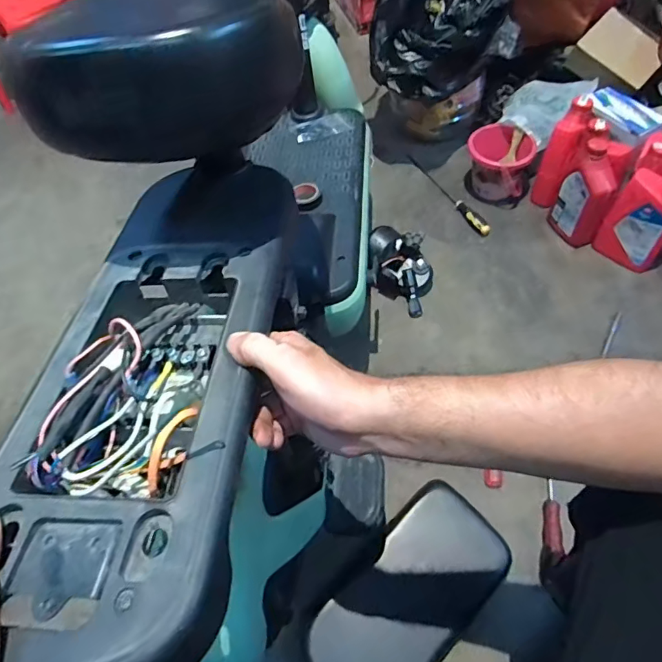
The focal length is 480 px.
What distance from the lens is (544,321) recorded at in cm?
92.8

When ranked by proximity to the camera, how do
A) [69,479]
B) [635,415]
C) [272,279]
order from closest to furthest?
[635,415] < [69,479] < [272,279]

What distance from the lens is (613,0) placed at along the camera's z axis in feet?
3.74

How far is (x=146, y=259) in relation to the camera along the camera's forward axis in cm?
44.0

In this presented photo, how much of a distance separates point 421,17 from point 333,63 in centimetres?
23.3

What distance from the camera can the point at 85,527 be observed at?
29.6 cm

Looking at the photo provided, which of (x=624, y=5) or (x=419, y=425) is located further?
(x=624, y=5)

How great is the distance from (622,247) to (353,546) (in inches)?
32.34

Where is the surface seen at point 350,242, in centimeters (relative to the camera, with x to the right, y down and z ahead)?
(3.2, -14.5, 75.2)

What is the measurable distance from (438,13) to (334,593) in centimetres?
114.6

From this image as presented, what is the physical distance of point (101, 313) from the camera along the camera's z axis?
0.40m

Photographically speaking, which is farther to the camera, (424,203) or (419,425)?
(424,203)

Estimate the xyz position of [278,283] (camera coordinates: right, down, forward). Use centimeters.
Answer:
(-4.6, -4.4, 41.7)

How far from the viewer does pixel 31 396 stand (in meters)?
0.36

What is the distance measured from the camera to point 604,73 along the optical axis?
1.06m

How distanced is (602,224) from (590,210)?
0.04 meters

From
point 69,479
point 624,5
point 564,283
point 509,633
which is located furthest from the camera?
point 624,5

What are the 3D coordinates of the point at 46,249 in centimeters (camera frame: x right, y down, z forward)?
(-73.9, -21.9, 124.2)

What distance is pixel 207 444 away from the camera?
315 mm

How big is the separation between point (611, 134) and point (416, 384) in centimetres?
97.6

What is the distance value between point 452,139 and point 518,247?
481mm

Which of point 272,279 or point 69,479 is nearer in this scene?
point 69,479

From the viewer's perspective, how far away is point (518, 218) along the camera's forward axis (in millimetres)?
1040
